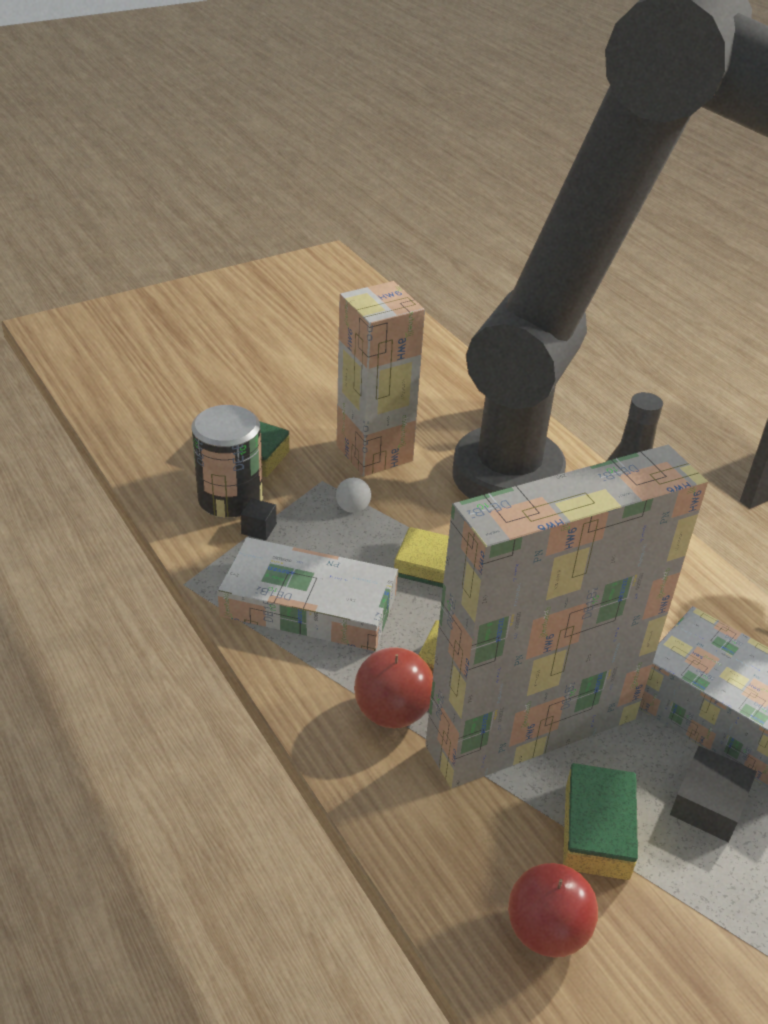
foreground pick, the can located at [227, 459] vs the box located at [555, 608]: the box
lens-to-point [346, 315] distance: 120.4 centimeters
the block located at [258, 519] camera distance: 118.5 centimeters
